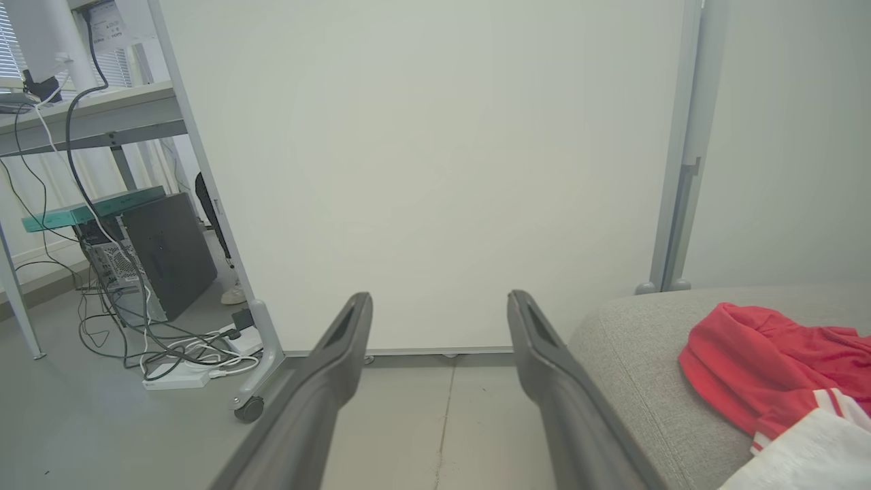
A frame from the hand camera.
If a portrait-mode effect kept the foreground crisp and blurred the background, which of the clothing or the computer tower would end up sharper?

the clothing

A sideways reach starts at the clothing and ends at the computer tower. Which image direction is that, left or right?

left

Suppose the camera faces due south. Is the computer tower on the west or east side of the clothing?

east

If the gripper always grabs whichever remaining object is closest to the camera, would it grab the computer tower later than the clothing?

yes

